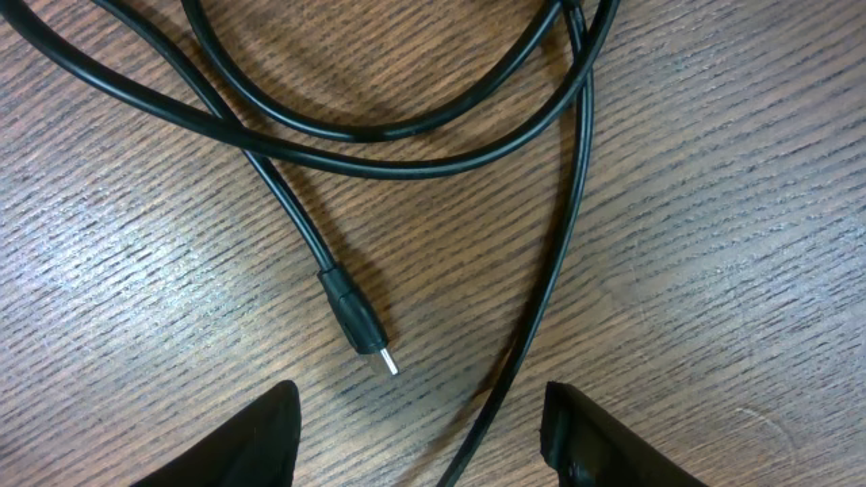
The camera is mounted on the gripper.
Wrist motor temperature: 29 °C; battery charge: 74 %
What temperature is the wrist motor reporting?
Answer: The wrist motor is reporting 29 °C.
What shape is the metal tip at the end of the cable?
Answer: A thin, straight pin
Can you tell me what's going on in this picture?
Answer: A black cable with a small metal-tipped connector lies in loose loops on a wood-grain surface, with two dark gripper fingers at the bottom edge.
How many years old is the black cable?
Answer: Can't tell from a photo
Estimate how much forward motion is left before the fingertips draw level with the small plug at (x=355, y=322). Reply in plain English.
Answer: 1.1 centimeters forward.
Across and up/down, how far is the small plug at (x=355, y=322) from where the TCP is pointing? Reply in plain English.
Answer: The offset is 1.7 centimeters to the left and 1.3 centimeters up.
